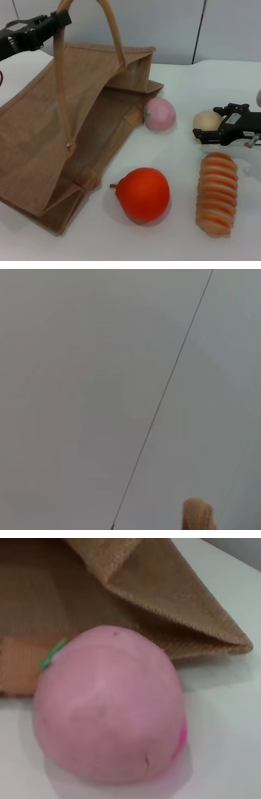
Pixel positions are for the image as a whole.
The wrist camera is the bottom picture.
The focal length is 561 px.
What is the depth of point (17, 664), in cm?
26.9
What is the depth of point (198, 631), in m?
0.288
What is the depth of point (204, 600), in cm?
30.0
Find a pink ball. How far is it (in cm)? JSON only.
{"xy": [110, 707], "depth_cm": 20.9}
